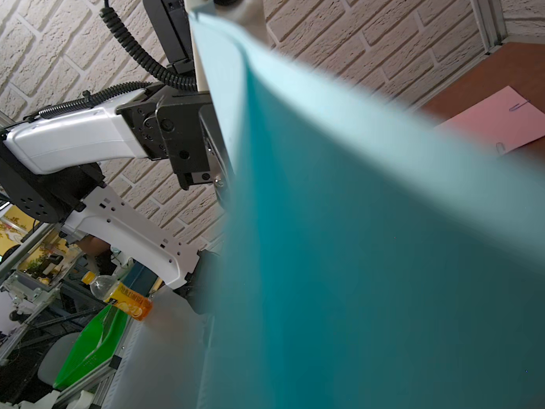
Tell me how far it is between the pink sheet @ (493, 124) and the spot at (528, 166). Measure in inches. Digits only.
4.3
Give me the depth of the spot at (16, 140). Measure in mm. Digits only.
334
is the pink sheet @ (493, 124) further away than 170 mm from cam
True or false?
true
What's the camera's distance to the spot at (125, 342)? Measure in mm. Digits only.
841
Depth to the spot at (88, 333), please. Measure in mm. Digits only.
1244
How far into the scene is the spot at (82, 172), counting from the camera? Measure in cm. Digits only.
40.4
